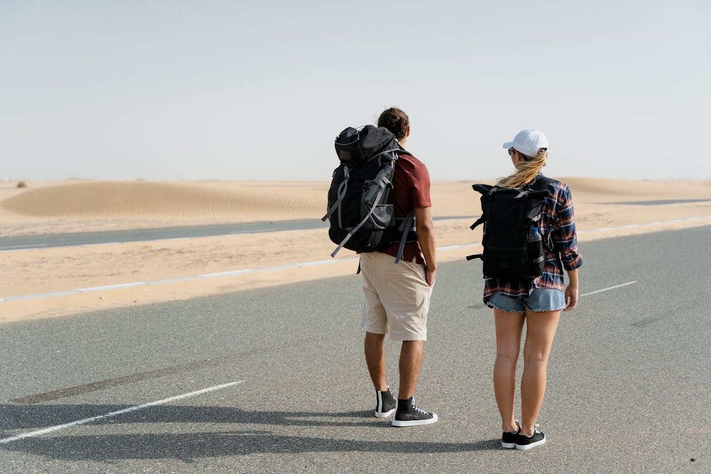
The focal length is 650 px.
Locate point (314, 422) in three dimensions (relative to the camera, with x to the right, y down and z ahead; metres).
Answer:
(-0.30, 1.33, 4.63)

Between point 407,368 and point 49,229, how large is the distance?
27563 mm

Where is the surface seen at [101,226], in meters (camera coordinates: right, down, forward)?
(-11.66, -0.46, 29.72)

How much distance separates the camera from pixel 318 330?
767cm

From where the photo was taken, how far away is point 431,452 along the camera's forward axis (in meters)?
4.10

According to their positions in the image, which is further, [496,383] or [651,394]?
[651,394]

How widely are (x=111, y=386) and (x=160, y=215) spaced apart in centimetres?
3592

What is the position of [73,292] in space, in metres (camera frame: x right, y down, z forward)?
(-4.14, 0.81, 9.48)

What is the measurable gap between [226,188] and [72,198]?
1370 centimetres

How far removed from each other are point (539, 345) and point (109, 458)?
276cm

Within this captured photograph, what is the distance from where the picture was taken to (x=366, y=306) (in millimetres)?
4633

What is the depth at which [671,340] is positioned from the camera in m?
7.08

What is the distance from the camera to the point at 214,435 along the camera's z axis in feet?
14.4

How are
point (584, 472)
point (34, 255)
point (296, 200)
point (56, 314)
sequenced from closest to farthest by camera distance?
point (584, 472), point (56, 314), point (34, 255), point (296, 200)

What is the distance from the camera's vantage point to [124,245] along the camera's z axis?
19094mm

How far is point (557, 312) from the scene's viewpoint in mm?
4000

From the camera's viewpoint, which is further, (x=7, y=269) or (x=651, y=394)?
(x=7, y=269)

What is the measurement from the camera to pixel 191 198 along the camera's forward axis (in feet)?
159

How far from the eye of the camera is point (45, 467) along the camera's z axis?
388cm

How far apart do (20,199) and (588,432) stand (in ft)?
161

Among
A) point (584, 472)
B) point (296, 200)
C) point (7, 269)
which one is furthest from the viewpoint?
point (296, 200)

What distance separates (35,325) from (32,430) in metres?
3.83

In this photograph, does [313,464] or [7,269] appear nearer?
[313,464]
